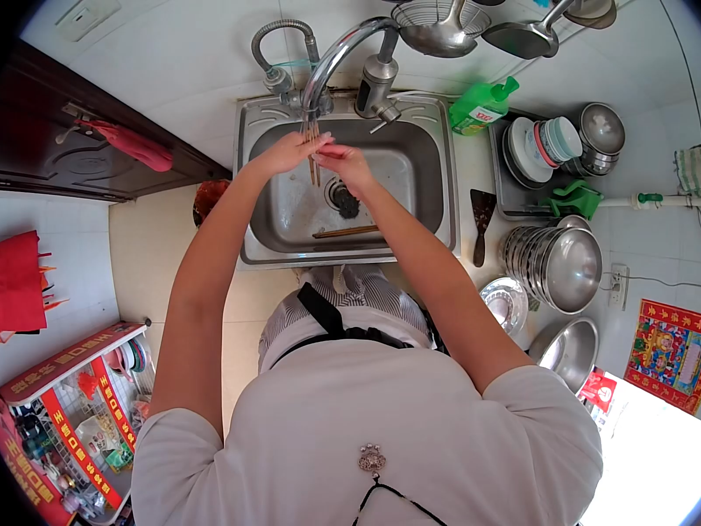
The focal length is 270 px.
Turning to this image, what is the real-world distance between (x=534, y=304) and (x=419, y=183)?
0.527 metres

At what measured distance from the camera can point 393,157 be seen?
2.476 feet

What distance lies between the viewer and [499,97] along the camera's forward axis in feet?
1.377

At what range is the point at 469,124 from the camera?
1.805 feet

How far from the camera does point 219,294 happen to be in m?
0.305

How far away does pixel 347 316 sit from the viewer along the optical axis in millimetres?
392

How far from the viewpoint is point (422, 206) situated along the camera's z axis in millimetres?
748

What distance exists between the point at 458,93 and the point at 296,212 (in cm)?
55.7

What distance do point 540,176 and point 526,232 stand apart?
23.2cm

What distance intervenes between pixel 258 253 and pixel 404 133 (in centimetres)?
51.0

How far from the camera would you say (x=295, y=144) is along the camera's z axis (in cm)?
39.0

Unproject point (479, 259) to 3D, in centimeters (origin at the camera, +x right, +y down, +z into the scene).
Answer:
(33.6, -1.0, 64.7)

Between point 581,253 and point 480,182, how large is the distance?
13.33 inches

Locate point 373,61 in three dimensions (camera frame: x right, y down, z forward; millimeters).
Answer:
(34, -345, 365)

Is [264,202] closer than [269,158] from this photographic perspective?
No

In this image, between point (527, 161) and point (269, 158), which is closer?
point (269, 158)

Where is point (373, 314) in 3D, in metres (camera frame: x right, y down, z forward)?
(0.035, 0.078, 0.399)

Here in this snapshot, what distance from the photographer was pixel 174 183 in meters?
1.140

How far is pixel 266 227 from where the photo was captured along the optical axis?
71.2cm

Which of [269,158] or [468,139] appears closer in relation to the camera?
[269,158]

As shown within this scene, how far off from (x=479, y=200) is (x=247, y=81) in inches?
25.33
